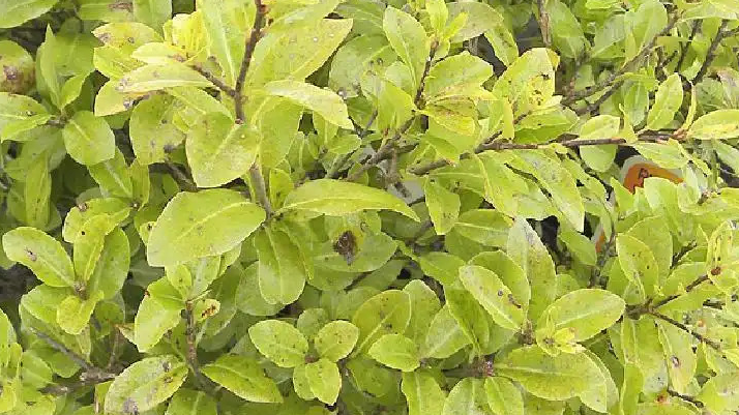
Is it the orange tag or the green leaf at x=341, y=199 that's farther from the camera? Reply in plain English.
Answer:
Of the orange tag and the green leaf at x=341, y=199, the one sitting further away is the orange tag.
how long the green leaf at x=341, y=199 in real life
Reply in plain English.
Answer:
The overall length of the green leaf at x=341, y=199 works out to 40 mm.
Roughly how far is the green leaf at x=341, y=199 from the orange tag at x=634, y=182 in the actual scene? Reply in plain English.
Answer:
The real-world distance between the green leaf at x=341, y=199 and the orange tag at x=634, y=182 is approximately 216 mm.
